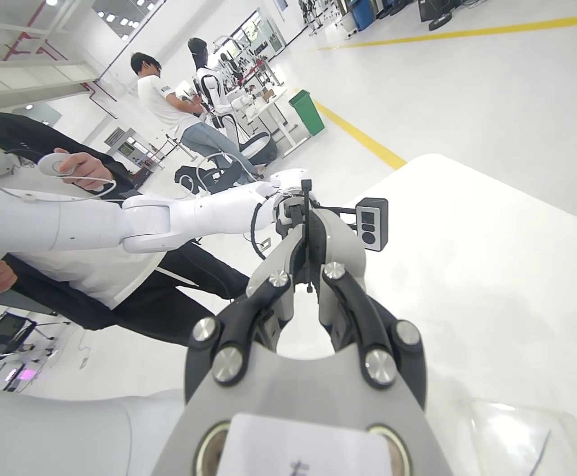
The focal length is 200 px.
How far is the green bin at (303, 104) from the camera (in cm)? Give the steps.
True size: about 53.0 cm
Edges: (296, 94), (321, 130)
Size in pixels = sqrt((321 - 296)^2 + (130 - 94)^2) = 44 px
Distance from the camera = focal length * true size / size in pixels = 200 * 53.0 / 44 = 240.9 cm
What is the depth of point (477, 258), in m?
0.362
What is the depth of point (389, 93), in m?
2.304
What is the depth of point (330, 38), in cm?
539.3
